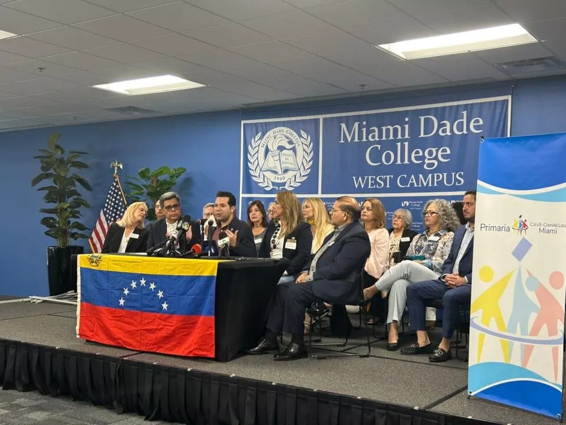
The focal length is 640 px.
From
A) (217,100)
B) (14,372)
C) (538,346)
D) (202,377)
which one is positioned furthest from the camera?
(217,100)

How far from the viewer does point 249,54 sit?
232 inches

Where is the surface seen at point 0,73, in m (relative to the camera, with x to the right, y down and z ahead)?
(-3.04, -1.50, 6.89)

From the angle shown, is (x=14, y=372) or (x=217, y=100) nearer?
(x=14, y=372)

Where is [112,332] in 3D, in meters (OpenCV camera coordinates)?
(-1.27, 0.89, 4.79)

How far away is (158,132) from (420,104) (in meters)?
4.11

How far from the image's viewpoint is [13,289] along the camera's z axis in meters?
11.1

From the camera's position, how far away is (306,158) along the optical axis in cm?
811

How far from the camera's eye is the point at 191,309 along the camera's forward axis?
4.38 meters

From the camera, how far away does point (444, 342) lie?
14.7ft

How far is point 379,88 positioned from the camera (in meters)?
7.23

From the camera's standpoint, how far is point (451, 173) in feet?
23.0

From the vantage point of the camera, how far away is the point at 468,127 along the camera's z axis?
6.89 m

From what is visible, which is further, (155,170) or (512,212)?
(155,170)

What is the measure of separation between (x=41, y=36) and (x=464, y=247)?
12.9 ft

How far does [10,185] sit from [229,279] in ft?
27.2

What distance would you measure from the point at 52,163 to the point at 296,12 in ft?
19.2

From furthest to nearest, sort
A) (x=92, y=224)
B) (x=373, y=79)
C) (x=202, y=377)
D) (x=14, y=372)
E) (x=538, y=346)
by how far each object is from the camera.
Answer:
(x=92, y=224) → (x=373, y=79) → (x=14, y=372) → (x=202, y=377) → (x=538, y=346)

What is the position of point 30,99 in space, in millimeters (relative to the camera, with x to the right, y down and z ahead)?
(-3301, -1475, 8352)

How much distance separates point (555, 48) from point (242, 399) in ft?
12.9

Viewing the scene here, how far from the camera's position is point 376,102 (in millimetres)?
7531

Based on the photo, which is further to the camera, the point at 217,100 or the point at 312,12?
the point at 217,100

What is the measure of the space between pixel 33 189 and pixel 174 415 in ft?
25.9
